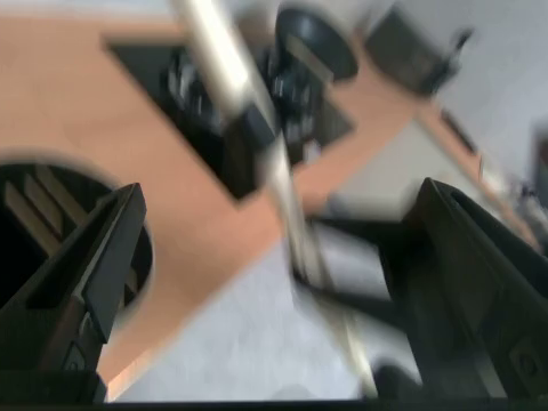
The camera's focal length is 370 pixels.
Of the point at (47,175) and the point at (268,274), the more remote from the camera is the point at (268,274).
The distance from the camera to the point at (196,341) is 49 inches.
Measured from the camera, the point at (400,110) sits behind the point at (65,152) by 39 inches.
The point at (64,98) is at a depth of 22 inches.
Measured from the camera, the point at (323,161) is 35 inches away.
